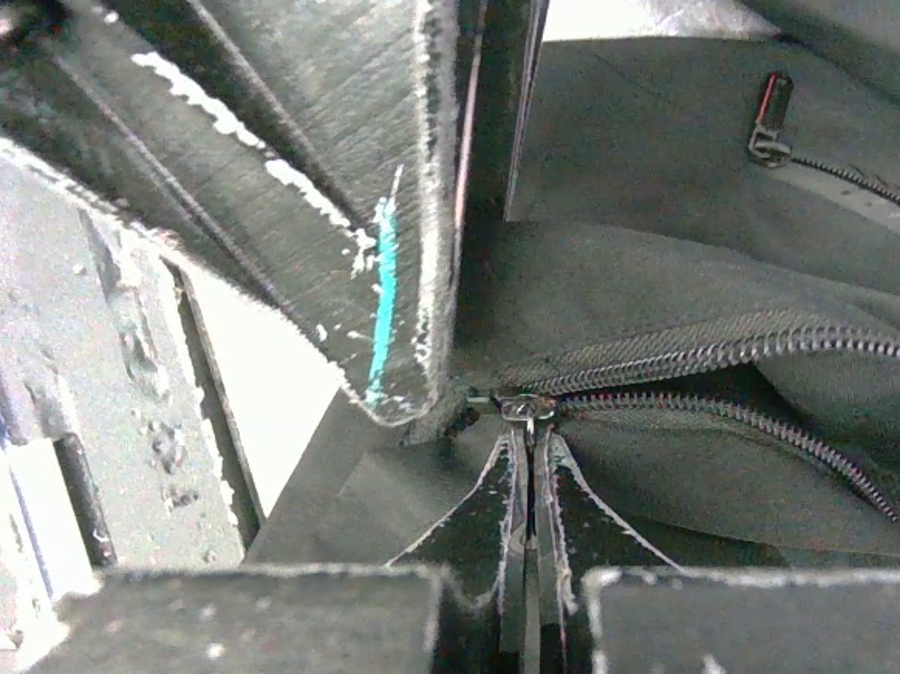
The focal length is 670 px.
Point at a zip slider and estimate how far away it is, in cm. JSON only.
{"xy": [769, 153], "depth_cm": 21.1}
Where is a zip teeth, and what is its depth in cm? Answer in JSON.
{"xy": [628, 401], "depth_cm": 15.6}
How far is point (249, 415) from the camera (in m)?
0.215
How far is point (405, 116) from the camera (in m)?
0.077
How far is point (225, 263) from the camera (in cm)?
9.6
